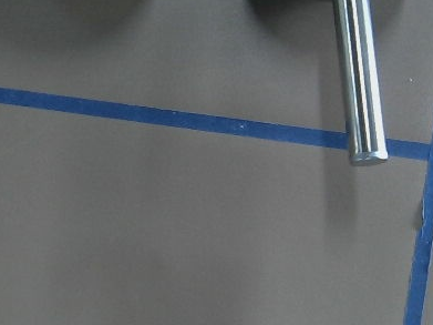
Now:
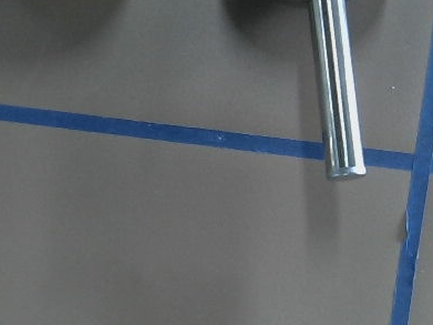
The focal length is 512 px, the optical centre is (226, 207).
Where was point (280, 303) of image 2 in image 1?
[299, 287]
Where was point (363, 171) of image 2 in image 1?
[385, 156]
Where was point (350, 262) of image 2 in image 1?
[367, 248]
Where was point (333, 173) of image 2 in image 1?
[356, 157]
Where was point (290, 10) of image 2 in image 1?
[313, 3]
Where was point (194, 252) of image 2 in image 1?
[215, 237]
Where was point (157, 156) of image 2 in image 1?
[181, 144]
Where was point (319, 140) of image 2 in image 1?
[339, 128]
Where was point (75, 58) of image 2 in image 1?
[103, 47]
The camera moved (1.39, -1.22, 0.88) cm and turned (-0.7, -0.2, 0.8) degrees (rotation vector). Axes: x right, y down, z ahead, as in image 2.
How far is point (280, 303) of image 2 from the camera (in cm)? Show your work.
In image 1: (299, 287)
Lens distortion: small
Without the rotation = (299, 287) rotated by (0.7, 0.2, -0.8) degrees = (302, 280)
Parallax in y = 280 - 303 = -23 px
Pixels from centre = 280 - 207 = 73 px
Depth = (focal length * move down - pixels from centre * move ahead) / parallax = (512 * (-1.22) - 73 * 0.88) / (-23) = (-624.64 - 64.24) / (-23) = -688.88 / (-23) = 30.0 cm
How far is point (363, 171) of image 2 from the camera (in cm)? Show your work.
In image 1: (385, 156)
Lens distortion: small
Without the rotation = (385, 156) rotated by (0.7, 0.2, -0.8) degrees = (386, 147)
Parallax in y = 147 - 171 = -24 px
Pixels from centre = 147 - 207 = -60 px
Depth = (focal length * move down - pixels from centre * move ahead) / parallax = (512 * (-1.22) - (-60) * 0.88) / (-24) = (-624.64 - (-52.8)) / (-24) = -571.84 / (-24) = 23.8 cm
